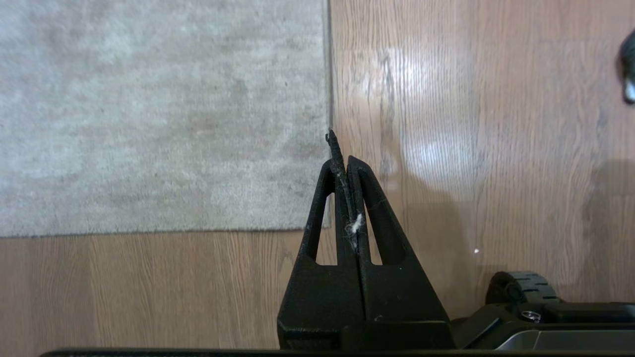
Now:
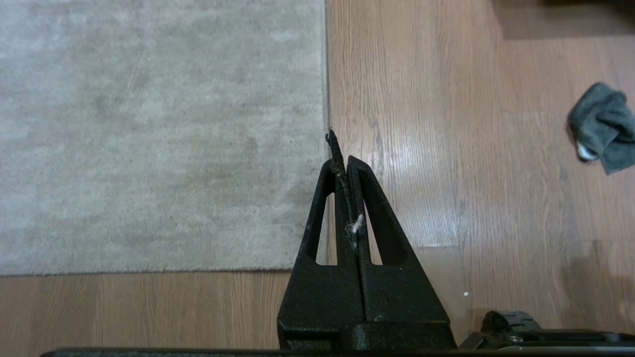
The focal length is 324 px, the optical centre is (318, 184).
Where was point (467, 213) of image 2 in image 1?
[486, 165]
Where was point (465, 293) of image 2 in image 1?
[475, 250]
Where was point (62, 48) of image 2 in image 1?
out of view
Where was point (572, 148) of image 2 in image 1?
[618, 88]
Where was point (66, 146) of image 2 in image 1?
[24, 93]
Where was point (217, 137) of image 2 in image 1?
[198, 79]
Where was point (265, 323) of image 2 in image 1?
[266, 281]
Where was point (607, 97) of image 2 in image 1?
out of view
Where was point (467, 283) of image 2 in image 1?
[478, 240]
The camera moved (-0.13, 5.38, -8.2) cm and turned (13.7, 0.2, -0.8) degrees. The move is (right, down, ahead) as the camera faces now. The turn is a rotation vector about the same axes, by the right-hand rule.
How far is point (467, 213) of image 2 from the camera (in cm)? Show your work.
Same point in image 1: (486, 165)
Lens distortion: small
With the camera's turn undone = (486, 165) rotated by (-13.7, -0.2, 0.8) degrees = (487, 245)
Disparity in y = 245 - 213 = 32 px
Pixels from centre = 245 - 184 = 61 px
Depth = (focal length * move down - pixels from centre * move ahead) / disparity = (324 * 5.38 - 61 * (-8.2)) / 32 = (1743.12 - (-500.2)) / 32 = 2243.32 / 32 = 70.1 cm
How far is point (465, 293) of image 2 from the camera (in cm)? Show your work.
Same point in image 1: (475, 250)
Lens distortion: small
With the camera's turn undone = (475, 250) rotated by (-13.7, -0.2, 0.8) degrees = (485, 339)
Disparity in y = 339 - 293 = 46 px
Pixels from centre = 339 - 184 = 155 px
Depth = (focal length * move down - pixels from centre * move ahead) / disparity = (324 * 5.38 - 155 * (-8.2)) / 46 = (1743.12 - (-1271)) / 46 = 3014.12 / 46 = 65.5 cm
